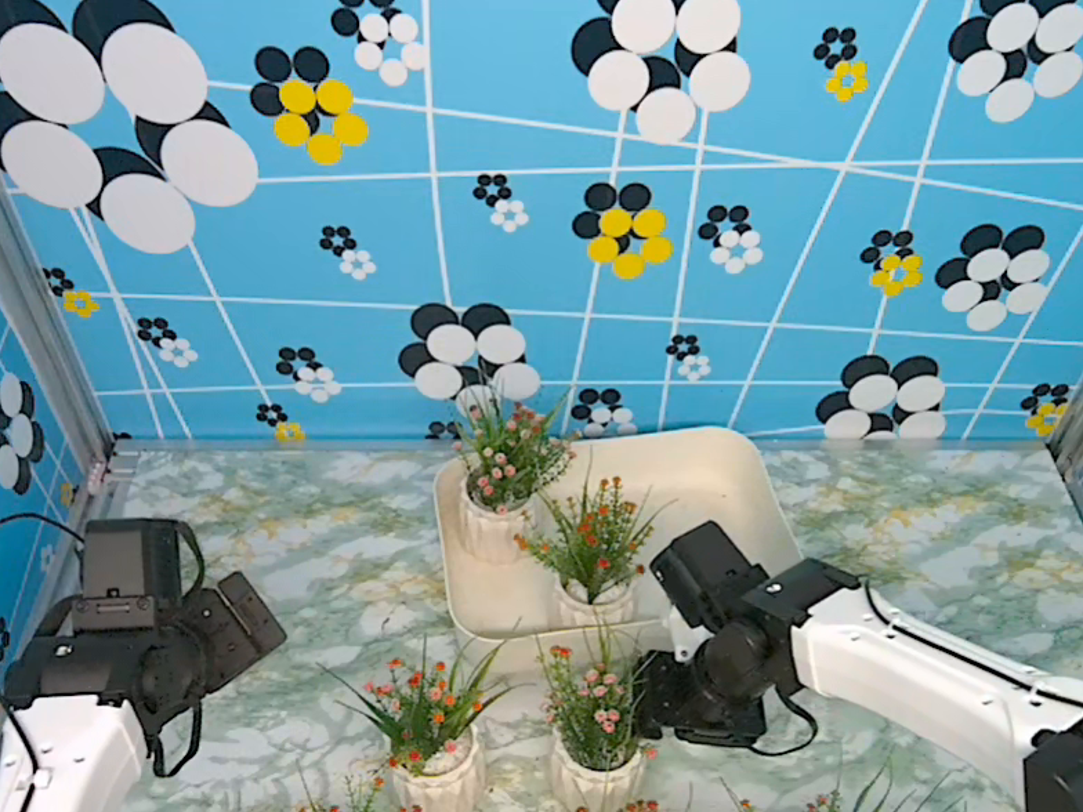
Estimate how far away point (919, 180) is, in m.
1.00
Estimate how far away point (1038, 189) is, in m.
1.00
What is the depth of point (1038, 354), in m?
1.17
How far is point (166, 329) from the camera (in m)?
1.15
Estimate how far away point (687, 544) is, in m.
0.75
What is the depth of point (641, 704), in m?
0.83
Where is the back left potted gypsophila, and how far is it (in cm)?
(509, 455), 102.1 cm
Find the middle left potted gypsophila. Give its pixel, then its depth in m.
(428, 713), 0.851 m
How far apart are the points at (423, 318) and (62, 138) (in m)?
0.39
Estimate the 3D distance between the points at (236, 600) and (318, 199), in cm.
46.2
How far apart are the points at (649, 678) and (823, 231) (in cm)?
52.6
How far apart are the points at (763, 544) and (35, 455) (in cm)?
83.0
